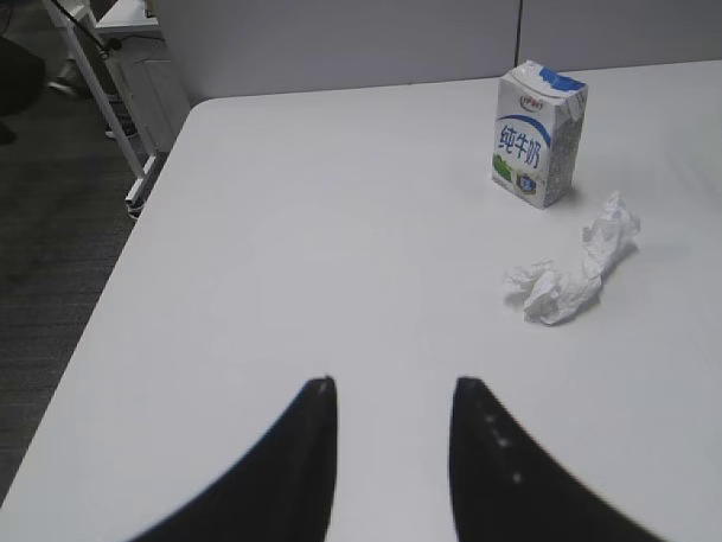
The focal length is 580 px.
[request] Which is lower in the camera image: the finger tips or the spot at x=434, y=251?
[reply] the finger tips
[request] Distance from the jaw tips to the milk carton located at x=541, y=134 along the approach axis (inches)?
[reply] 15
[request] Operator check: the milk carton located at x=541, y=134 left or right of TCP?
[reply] right
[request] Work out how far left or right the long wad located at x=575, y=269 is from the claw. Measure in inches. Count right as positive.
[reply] 6
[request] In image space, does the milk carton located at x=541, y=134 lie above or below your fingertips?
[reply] above
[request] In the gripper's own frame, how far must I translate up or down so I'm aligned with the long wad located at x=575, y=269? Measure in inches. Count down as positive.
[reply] 4
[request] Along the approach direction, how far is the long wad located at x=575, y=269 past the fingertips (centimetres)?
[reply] 33
